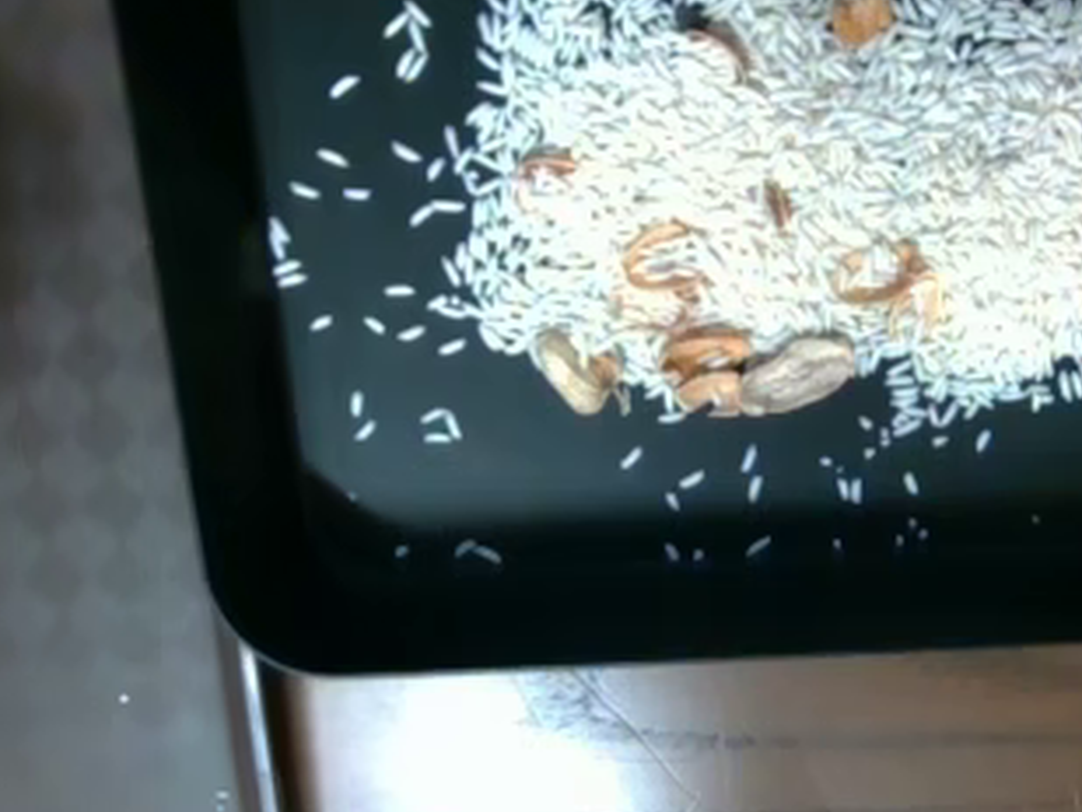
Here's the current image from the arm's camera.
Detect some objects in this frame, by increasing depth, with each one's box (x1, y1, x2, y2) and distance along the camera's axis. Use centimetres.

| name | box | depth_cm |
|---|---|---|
| brown nut | [662, 326, 753, 385] | 26.1 |
| brown nut | [739, 336, 858, 416] | 26.3 |
| brown nut | [532, 329, 620, 416] | 26.4 |
| brown nut | [676, 371, 742, 416] | 26.4 |

